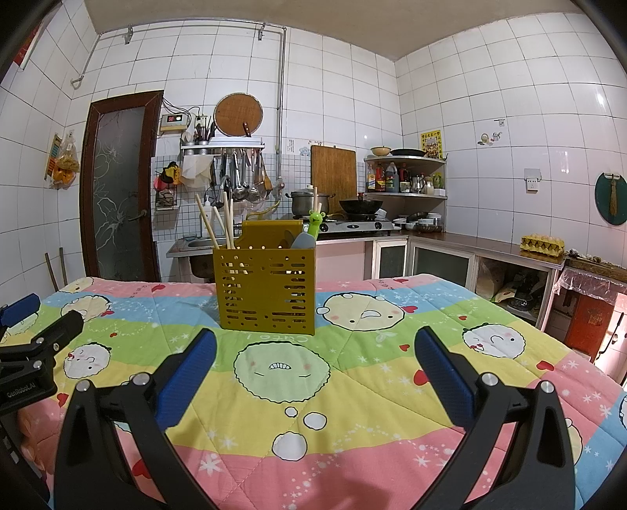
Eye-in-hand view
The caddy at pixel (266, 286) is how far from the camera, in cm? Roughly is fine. Maybe 34 cm.
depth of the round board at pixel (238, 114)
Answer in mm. Maybe 1486 mm.
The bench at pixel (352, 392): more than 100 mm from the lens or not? yes
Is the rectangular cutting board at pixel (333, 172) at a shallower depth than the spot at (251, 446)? no
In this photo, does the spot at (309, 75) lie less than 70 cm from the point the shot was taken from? no
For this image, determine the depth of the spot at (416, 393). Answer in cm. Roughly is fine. About 20 cm from the camera.
